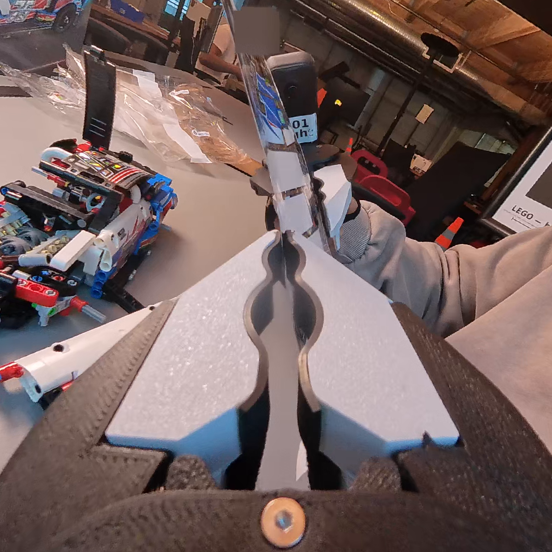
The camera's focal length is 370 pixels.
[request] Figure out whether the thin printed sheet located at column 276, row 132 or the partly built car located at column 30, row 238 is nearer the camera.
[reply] The thin printed sheet.
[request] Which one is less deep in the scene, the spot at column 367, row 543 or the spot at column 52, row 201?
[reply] The spot at column 367, row 543.
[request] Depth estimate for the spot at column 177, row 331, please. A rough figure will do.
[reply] Approx. 3in.
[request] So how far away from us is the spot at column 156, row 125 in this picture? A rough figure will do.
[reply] Approx. 23in.
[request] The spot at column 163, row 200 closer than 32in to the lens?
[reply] Yes.
